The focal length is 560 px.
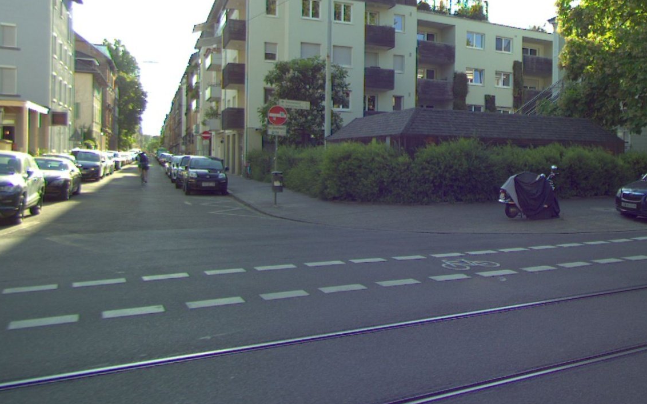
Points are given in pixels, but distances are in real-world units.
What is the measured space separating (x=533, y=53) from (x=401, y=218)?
38.2 m

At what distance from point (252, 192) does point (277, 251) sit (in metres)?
11.7

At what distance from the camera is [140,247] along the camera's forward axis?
900 centimetres

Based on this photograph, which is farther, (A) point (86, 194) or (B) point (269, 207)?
(A) point (86, 194)

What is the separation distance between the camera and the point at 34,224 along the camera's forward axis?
39.6 feet

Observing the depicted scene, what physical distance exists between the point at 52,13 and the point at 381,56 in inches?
915

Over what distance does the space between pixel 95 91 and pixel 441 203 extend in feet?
227

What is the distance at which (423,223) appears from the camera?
12511 millimetres

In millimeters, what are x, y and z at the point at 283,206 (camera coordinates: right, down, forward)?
(-1029, 88, 15853)

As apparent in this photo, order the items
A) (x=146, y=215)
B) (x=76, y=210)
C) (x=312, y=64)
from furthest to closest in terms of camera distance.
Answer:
(x=312, y=64) > (x=76, y=210) > (x=146, y=215)

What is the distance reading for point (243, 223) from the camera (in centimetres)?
1218

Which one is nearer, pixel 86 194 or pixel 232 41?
pixel 86 194

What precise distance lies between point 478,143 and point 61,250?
39.0ft

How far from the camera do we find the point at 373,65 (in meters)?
37.7

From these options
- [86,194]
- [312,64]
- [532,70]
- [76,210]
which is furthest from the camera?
[532,70]

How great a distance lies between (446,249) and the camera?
8.78 metres

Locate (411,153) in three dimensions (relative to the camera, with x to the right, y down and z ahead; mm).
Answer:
(2680, -1402, 16774)

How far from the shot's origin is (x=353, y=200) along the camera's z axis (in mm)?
16445

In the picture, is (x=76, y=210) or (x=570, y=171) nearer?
(x=76, y=210)

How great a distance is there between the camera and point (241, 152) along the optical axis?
1538 inches

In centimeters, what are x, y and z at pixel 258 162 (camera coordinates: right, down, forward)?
(-352, -219, 3233)

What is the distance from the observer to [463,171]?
16362 millimetres

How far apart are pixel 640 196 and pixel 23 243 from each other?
12832 millimetres
